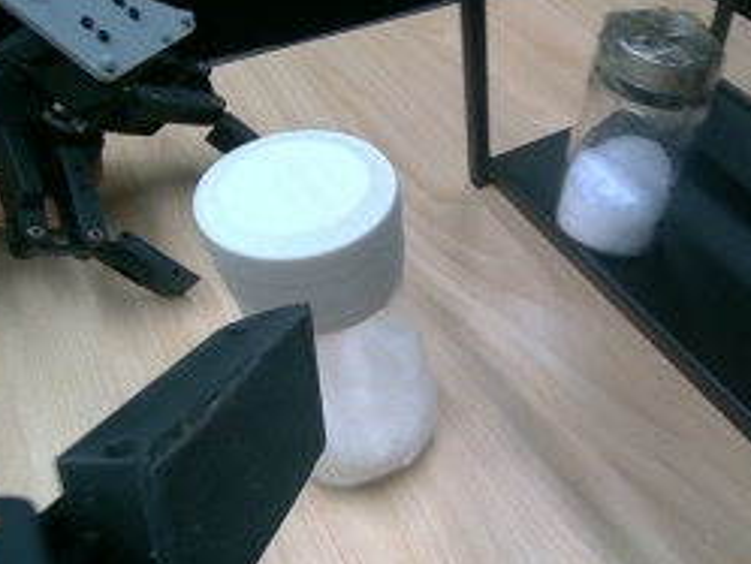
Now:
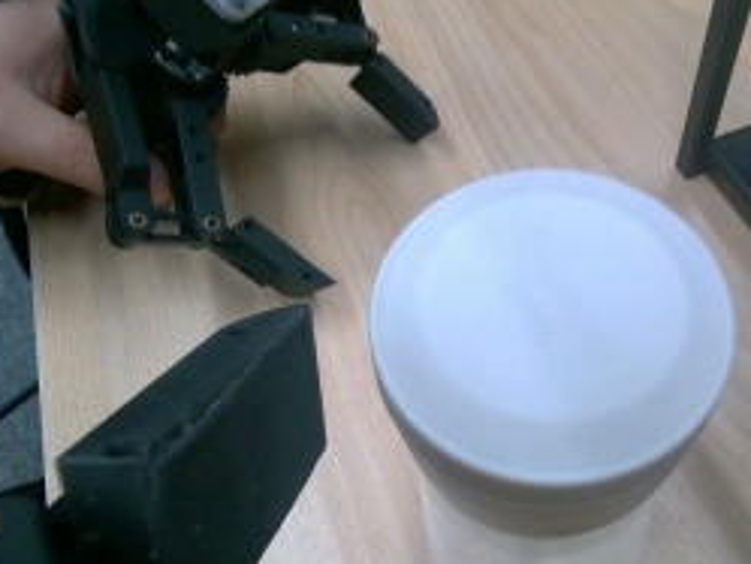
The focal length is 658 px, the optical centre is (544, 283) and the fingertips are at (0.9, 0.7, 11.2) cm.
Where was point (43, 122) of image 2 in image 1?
out of view
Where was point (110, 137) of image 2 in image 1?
[10, 172]
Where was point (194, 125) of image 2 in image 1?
[78, 165]
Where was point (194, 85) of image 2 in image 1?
[76, 136]
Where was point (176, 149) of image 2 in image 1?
[64, 183]
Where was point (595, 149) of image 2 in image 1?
[407, 174]
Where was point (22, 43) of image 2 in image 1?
out of view
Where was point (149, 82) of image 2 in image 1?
[39, 137]
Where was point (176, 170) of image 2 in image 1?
[64, 200]
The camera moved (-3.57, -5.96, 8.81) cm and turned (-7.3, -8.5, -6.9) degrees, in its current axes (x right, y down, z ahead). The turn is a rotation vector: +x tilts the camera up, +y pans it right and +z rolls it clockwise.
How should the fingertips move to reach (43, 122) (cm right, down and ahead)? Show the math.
Match in image 1: out of view, so can't triangulate
Depth by eye ≈ 22.8 cm
Right of the camera ≈ -17.6 cm
Down from the camera ≈ -5.6 cm
Offset = (right, down, depth) − fingertips = (-17.6, -5.6, 22.8) − (0.9, 0.7, 11.2) = (-18.5, -6.3, 11.6) cm
Between the fingers? no
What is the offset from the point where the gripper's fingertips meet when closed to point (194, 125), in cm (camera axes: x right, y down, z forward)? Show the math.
Match in image 1: (78, 165)
Lens distortion: small
With the camera's turn undone = (78, 165) rotated by (7.3, 8.5, 6.9) degrees = (219, 43)
Shift in y = 43 − 125 = -82 px
Pixels from centre = 43 − 283 = -240 px
Depth = (focal length × move down − pixels from centre × move ahead) / shift = (658 × (-5.96) − (-240) × 8.81) / (-82) = (-3921.68 − (-2114.4)) / (-82) = -1807.28 / (-82) = 22.0 cm
Right of the camera ≈ -11.8 cm
Down from the camera ≈ -5.4 cm
Offset = (right, down, depth) − fingertips = (-11.8, -5.4, 22.0) − (0.9, 0.7, 11.2) = (-12.7, -6.1, 10.8) cm
Between the fingers? no
